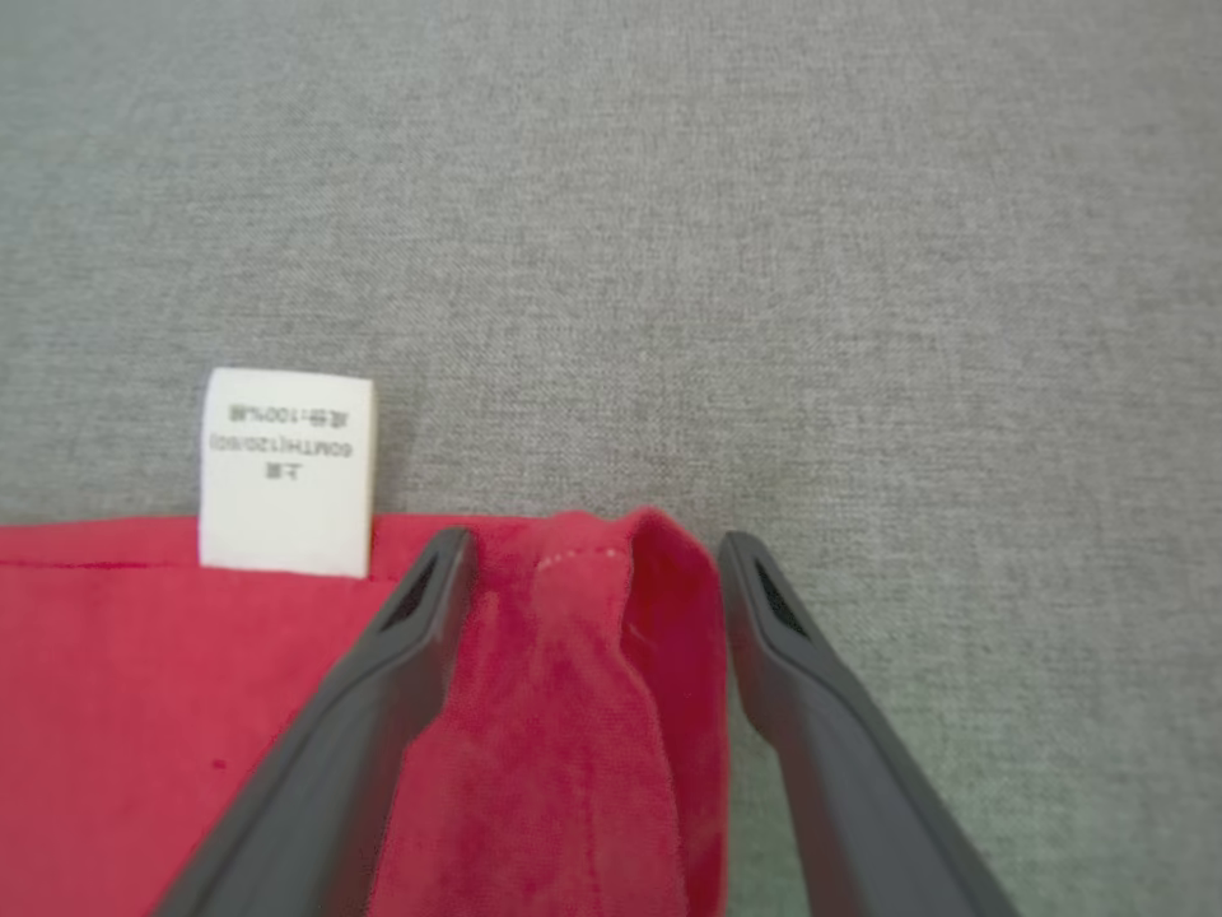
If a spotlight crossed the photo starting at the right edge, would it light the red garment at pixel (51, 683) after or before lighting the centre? after
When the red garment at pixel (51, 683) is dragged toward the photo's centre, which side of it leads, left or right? right
